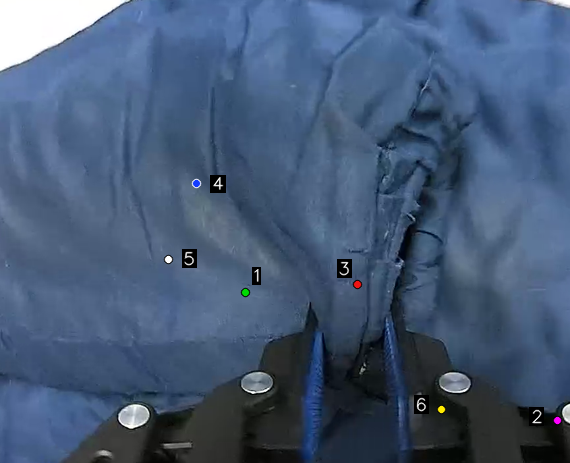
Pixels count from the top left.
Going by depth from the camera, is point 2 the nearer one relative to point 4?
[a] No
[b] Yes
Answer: b
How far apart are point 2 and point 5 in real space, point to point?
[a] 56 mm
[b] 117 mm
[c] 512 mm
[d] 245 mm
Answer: b
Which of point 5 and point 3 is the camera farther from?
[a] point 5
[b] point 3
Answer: a
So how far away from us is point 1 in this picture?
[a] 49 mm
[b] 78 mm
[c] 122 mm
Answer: c
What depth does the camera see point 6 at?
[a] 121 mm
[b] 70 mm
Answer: b
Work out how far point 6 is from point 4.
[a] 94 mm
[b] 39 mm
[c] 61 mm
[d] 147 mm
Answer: a
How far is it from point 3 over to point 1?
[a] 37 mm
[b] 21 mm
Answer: a
